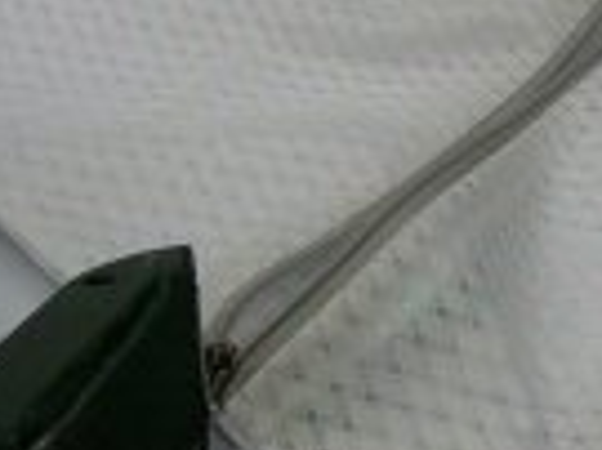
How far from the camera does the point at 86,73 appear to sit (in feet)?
0.929

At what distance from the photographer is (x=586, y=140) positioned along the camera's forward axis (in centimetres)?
24.3

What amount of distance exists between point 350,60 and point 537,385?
0.389 ft

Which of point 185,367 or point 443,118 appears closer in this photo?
point 185,367

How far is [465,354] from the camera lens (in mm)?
202

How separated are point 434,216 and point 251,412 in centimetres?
6.5

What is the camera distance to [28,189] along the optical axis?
0.252m

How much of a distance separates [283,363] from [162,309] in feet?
0.378

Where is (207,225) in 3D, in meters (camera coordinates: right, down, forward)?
(-0.021, 0.000, 0.237)

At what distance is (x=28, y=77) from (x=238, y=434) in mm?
134

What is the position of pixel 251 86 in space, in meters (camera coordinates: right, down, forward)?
(-0.012, -0.038, 0.272)

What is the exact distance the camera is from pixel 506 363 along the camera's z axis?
199 millimetres

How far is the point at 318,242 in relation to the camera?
0.229m

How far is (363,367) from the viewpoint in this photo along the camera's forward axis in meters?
0.204

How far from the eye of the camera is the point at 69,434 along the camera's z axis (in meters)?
0.076

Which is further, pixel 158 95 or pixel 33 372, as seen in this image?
pixel 158 95

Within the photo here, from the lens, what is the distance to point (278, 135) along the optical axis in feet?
0.842

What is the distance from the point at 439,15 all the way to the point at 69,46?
10.6 centimetres

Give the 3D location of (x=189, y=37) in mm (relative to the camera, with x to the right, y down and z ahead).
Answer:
(-30, -54, 290)

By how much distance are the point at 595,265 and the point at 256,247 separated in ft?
0.257

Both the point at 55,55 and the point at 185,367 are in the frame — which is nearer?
the point at 185,367
